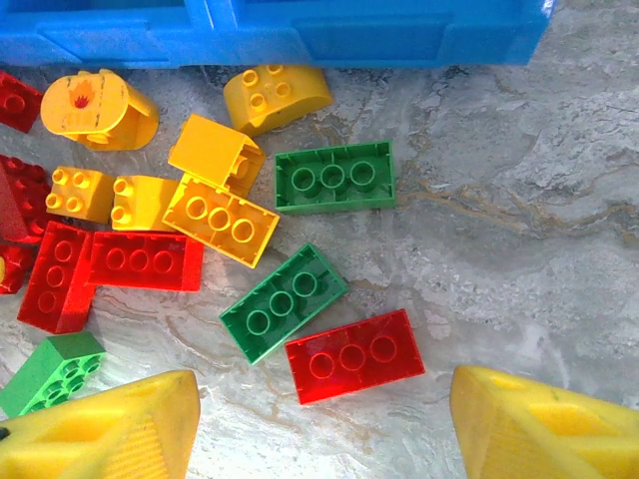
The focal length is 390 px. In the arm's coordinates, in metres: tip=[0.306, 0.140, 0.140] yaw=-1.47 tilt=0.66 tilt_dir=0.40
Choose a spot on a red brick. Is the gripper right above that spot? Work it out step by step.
Red brick: at (354, 357)
Going straight down, the gripper lands at: (372, 348)
Offset right in the image ≈ -0.008 m
Offset up in the image ≈ -0.004 m
Image right, in the arm's axes = (cos(yaw), sin(yaw)) = (cos(-1.47), sin(-1.47)) = (0.101, -0.995)
Image up, in the arm's axes = (-sin(yaw), cos(yaw)) = (0.995, 0.101)
Move = offset right × image right + offset up × image up = -0.008 × (0.101, -0.995) + (-0.004) × (0.995, 0.101) = (-0.005, 0.008) m
Target = tip + move = (0.306, 0.140) + (-0.005, 0.008) = (0.301, 0.148) m
Distance to move = √((-0.005)² + 0.008²) = 0.009 m
Lined up (within 0.02 m)? 0.009 < 0.02, so yes
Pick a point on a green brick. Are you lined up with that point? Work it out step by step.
Green brick: at (283, 302)
Going straight down, the gripper lands at: (372, 348)
Offset right in the image ≈ -0.047 m
Offset up in the image ≈ 0.024 m
Image right, in the arm's axes = (cos(yaw), sin(yaw)) = (cos(-1.47), sin(-1.47)) = (0.101, -0.995)
Image up, in the arm's axes = (-sin(yaw), cos(yaw)) = (0.995, 0.101)
Move = offset right × image right + offset up × image up = -0.047 × (0.101, -0.995) + 0.024 × (0.995, 0.101) = (0.019, 0.049) m
Target = tip + move = (0.306, 0.140) + (0.019, 0.049) = (0.325, 0.189) m
Distance to move = √(0.019² + 0.049²) = 0.053 m
Lined up (within 0.02 m)? 0.053 ≥ 0.02, so no
